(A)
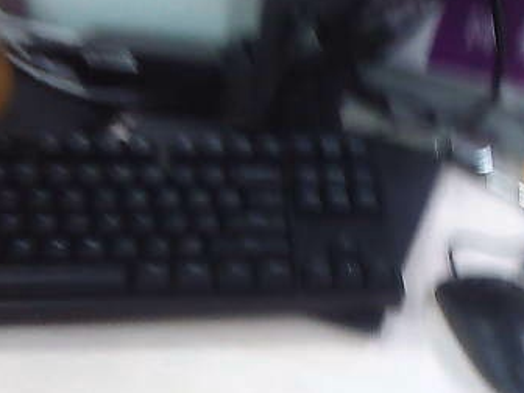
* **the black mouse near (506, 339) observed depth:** 41.4cm
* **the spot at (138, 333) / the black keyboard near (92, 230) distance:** 6.8cm
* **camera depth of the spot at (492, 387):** 41.7cm
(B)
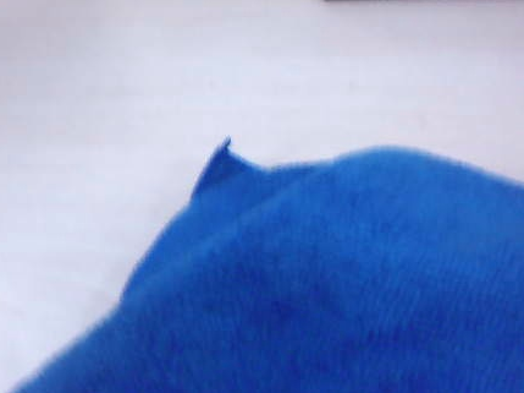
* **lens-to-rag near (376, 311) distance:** 13.1cm
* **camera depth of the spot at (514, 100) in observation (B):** 26.8cm
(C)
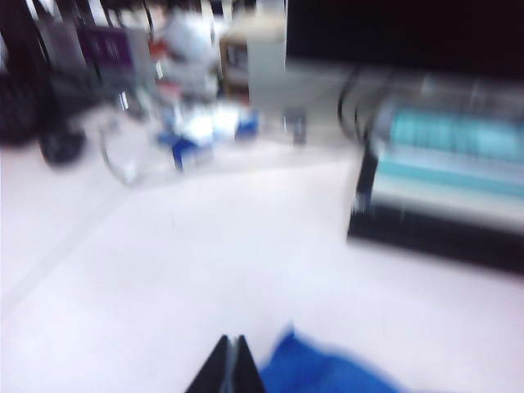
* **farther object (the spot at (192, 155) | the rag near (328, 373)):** The spot at (192, 155)
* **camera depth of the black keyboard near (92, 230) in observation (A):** 43.8cm
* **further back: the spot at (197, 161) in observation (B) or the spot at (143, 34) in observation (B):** The spot at (143, 34) in observation (B)
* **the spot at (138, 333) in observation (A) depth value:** 43.4cm
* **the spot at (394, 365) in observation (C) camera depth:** 34.3cm
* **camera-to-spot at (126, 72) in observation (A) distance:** 58.1cm
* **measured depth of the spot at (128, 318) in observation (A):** 44.1cm
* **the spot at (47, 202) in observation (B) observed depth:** 25.2cm
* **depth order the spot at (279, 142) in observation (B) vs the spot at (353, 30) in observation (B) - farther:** The spot at (353, 30) in observation (B)
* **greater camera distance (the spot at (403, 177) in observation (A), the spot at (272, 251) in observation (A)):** The spot at (403, 177) in observation (A)
